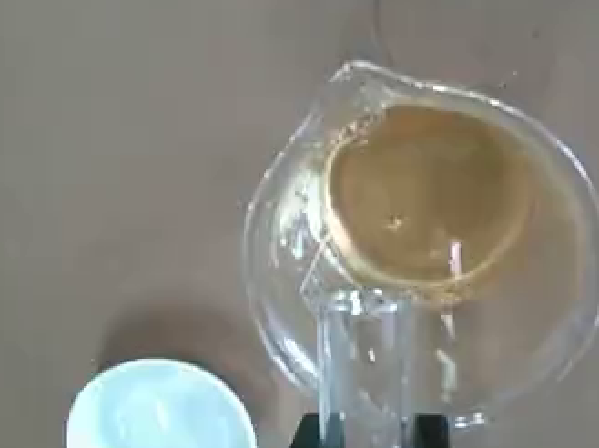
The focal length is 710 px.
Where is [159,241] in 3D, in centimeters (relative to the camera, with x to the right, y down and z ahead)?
(-4.8, 0.6, 26.0)

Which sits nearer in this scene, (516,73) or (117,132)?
(516,73)

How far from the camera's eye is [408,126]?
223 millimetres

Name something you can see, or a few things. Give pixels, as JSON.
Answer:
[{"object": "clear glass test tube", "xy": [366, 377]}]

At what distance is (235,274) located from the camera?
258 millimetres

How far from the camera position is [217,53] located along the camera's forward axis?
24.0cm

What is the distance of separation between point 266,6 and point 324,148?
4.9 cm

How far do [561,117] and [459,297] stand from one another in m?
0.071

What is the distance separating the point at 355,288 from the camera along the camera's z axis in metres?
0.243

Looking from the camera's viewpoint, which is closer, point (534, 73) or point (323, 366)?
point (323, 366)

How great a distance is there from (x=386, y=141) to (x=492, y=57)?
0.044 metres

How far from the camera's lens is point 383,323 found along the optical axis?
141 millimetres

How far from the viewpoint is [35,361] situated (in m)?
0.282

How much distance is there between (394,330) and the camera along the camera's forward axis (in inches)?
5.55

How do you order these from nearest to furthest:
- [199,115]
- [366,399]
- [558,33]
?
[366,399] → [558,33] → [199,115]

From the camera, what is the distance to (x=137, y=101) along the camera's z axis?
0.248 metres

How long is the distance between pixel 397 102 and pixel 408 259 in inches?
2.03

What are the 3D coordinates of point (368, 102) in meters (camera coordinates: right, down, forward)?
(0.023, -0.040, 0.230)
